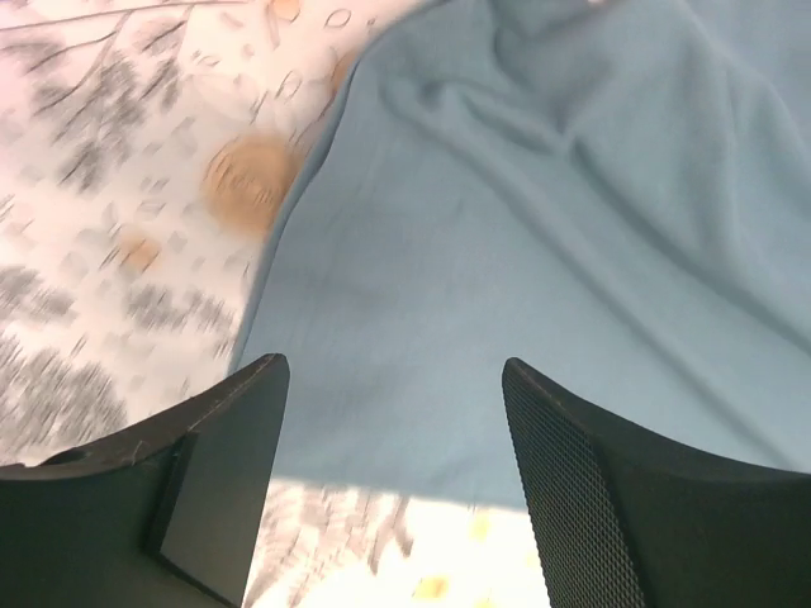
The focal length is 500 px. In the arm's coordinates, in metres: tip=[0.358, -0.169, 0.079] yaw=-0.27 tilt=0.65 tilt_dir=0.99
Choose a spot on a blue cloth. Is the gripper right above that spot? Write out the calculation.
Blue cloth: pixel (559, 184)
Going straight down, the gripper lands at: (357, 311)
Offset right in the image ~ 0.087 m
Offset up in the image ~ 0.053 m
Image right, in the arm's axes = (cos(yaw), sin(yaw)) = (cos(-0.27), sin(-0.27)) = (0.964, -0.267)
Image up, in the arm's axes = (-sin(yaw), cos(yaw)) = (0.267, 0.964)
Move = offset right * image right + offset up * image up = 0.087 * (0.964, -0.267) + 0.053 * (0.267, 0.964) = (0.098, 0.028) m
Goal = tip + move = (0.358, -0.169) + (0.098, 0.028) = (0.456, -0.141) m
Distance to move = sqrt(0.098**2 + 0.028**2) = 0.102 m
Lined up (within 0.02 m)? 0.102 >= 0.02, so no
